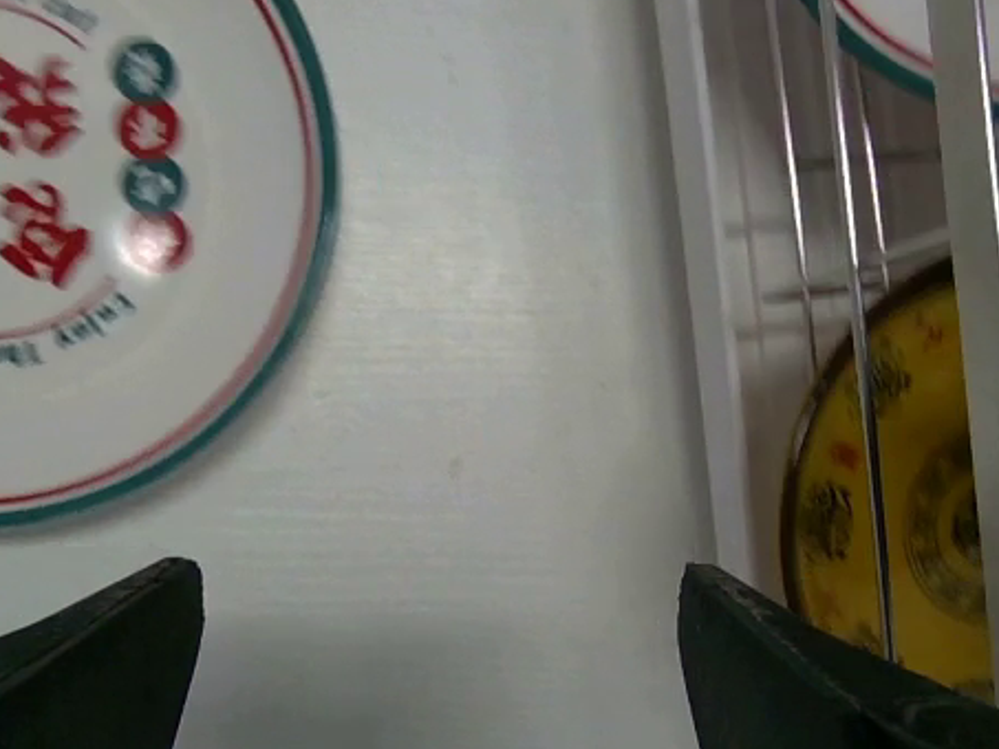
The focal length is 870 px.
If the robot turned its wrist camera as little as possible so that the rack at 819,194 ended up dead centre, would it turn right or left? right
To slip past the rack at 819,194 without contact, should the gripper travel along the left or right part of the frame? left
